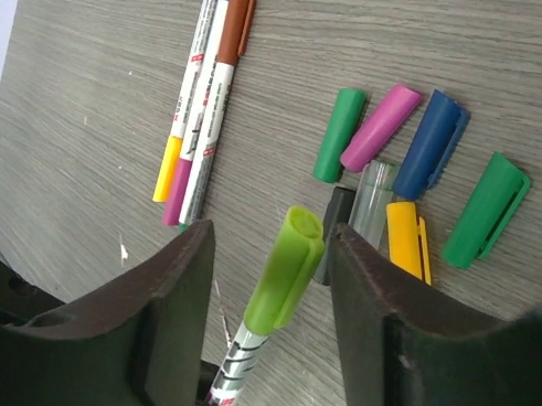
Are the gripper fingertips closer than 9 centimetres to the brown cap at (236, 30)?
Nope
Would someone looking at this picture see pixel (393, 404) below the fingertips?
Yep
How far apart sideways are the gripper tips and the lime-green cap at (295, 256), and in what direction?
Right 0.8 centimetres
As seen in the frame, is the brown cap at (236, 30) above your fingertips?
Yep
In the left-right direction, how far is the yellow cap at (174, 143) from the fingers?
Left 5.7 centimetres
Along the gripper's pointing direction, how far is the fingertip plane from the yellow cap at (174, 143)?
Roughly 11.2 centimetres
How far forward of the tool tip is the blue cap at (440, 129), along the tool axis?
Roughly 4.2 centimetres
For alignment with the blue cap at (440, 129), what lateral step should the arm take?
Right 6.3 centimetres
